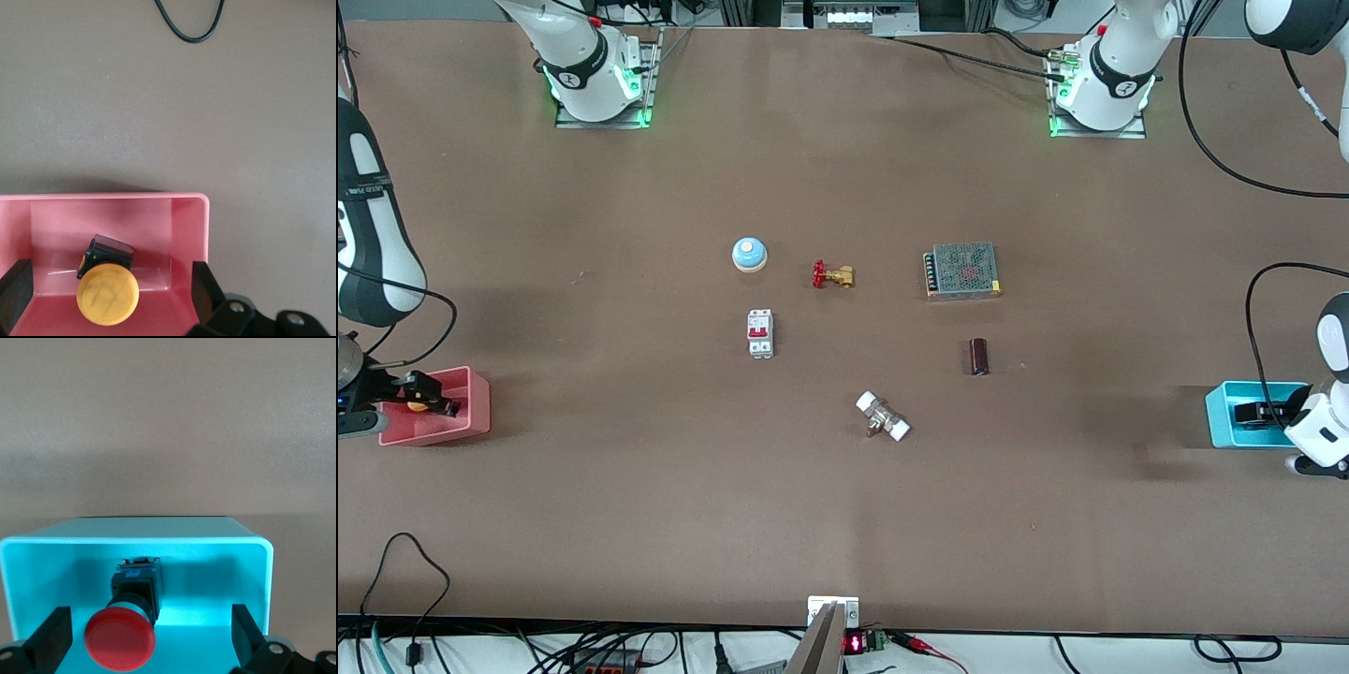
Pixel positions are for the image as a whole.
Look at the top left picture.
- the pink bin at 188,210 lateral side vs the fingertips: right
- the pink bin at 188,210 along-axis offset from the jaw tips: 53 mm
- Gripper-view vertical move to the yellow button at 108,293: down
